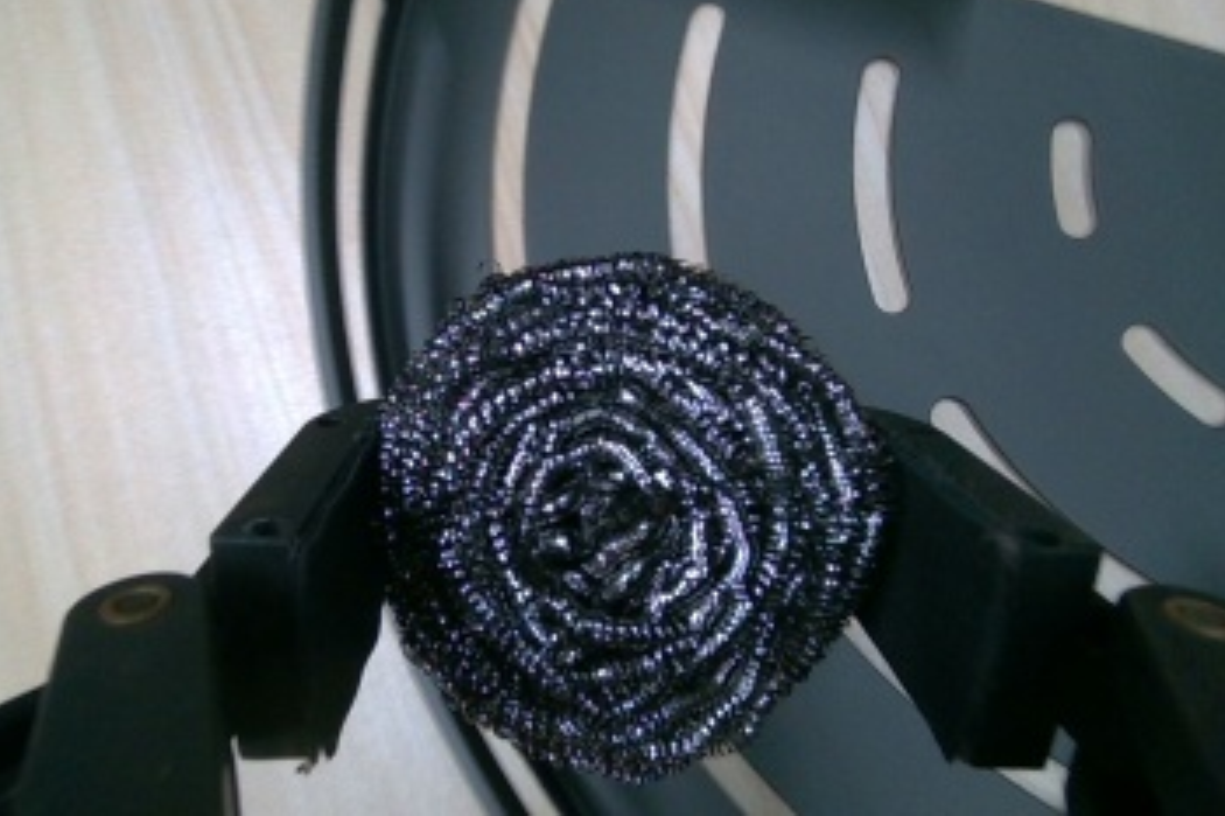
### Grasp planning: width of the round steel-wool scourer (centimetres)? Reply in plain English.
Around 4.6 cm across.

### From the camera, how far is the round steel-wool scourer (centimetres)? Reply in plain English.
6.7 cm or so.

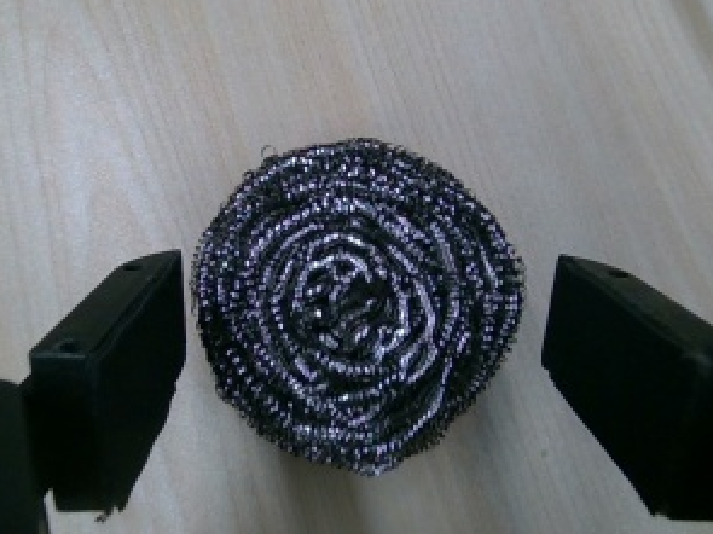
### From the camera, how far is the round steel-wool scourer (centimetres)? Reply in plain English.
8.7 cm or so.

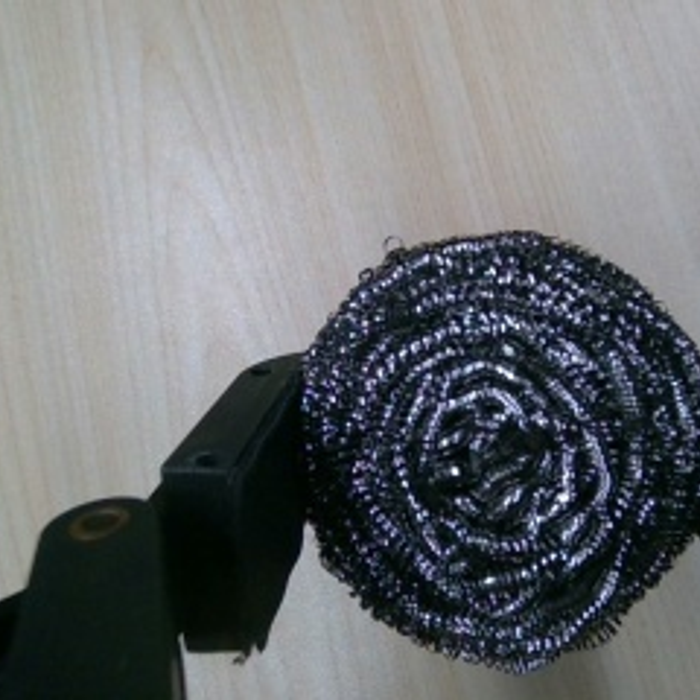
### From the camera, how far is the round steel-wool scourer (centimetres)? Reply in plain English.
6.7 cm or so.

